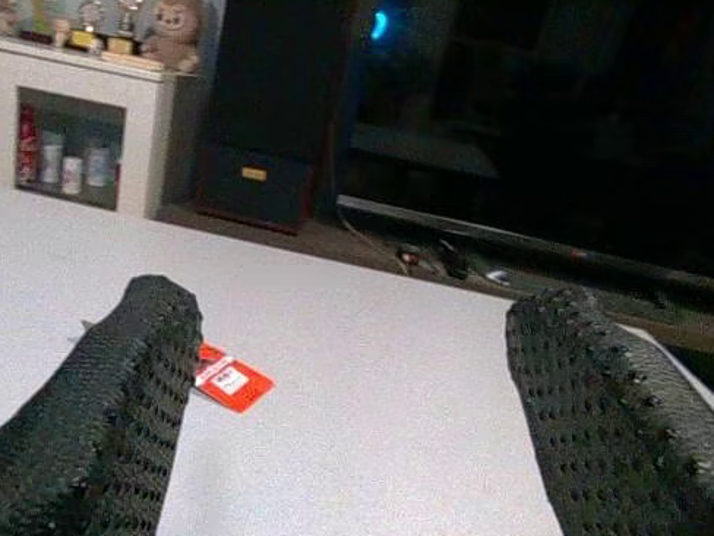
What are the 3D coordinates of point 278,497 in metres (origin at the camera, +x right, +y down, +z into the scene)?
(-0.050, 0.146, 0.374)

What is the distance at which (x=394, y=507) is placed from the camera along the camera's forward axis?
392 mm

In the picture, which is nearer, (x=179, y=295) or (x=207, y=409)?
(x=179, y=295)

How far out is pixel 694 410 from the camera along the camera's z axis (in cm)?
6.7

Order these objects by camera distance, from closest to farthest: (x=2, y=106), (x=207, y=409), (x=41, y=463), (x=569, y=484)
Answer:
1. (x=41, y=463)
2. (x=569, y=484)
3. (x=207, y=409)
4. (x=2, y=106)

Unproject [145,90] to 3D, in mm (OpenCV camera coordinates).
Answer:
(-421, -353, 1139)

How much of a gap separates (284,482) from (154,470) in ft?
1.096

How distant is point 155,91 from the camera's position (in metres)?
1.139

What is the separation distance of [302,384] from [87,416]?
459 millimetres

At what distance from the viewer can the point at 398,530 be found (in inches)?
14.69

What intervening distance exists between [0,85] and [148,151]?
331 millimetres

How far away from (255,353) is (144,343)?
0.479 m

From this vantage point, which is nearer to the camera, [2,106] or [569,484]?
[569,484]

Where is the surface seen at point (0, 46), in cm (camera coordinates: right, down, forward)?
(-71.6, -44.5, 112.4)

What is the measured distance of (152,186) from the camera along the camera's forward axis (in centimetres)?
123.5

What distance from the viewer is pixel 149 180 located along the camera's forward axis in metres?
1.214

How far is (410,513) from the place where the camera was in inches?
15.35

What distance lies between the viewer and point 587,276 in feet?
4.609

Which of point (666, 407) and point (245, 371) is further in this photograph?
point (245, 371)

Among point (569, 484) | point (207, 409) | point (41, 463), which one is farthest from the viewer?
point (207, 409)

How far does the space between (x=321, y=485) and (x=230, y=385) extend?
118mm

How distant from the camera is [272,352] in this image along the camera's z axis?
1.810 ft

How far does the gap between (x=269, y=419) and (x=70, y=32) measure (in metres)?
1.284
